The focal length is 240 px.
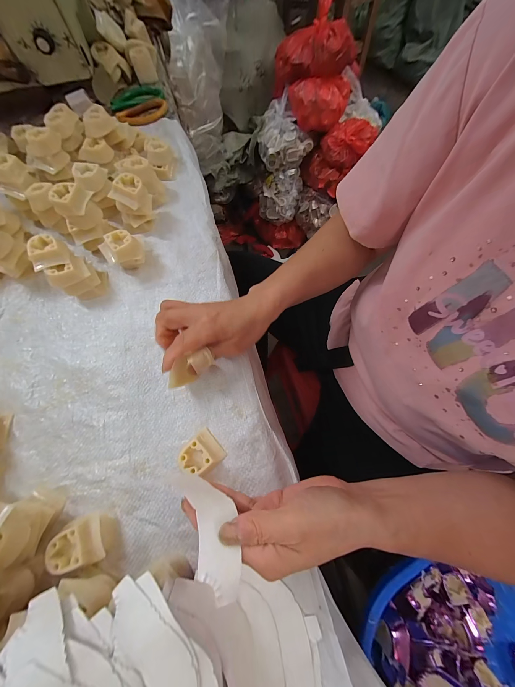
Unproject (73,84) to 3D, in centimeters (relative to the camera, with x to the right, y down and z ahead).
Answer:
(-33.5, -47.2, 44.5)

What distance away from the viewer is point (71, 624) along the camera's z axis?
0.162 metres

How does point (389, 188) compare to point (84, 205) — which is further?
point (84, 205)

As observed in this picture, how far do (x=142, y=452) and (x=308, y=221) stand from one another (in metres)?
1.146

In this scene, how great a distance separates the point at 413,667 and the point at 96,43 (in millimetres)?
1049

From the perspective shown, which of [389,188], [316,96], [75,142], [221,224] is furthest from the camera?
[221,224]

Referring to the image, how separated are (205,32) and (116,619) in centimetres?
135.7

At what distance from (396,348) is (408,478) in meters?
0.129

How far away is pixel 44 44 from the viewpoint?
382 millimetres

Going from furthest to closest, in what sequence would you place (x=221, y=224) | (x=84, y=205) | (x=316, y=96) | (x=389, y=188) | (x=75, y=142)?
(x=221, y=224), (x=316, y=96), (x=75, y=142), (x=84, y=205), (x=389, y=188)

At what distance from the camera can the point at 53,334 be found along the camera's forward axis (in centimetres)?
31.5

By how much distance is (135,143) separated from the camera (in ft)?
1.351

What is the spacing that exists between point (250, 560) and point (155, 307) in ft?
0.938

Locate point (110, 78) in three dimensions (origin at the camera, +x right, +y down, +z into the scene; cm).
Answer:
(-28.0, -50.7, 46.7)

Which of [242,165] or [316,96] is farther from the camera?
[242,165]

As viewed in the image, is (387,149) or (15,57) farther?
(15,57)

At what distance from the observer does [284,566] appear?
6.35 inches

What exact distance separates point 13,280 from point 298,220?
3.538 ft

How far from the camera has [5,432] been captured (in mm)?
276

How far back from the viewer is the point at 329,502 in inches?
6.87

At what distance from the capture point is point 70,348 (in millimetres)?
307

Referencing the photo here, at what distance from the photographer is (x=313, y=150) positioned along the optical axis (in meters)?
1.020

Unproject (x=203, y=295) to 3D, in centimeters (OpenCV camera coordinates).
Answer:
(-7.3, -6.4, 33.0)
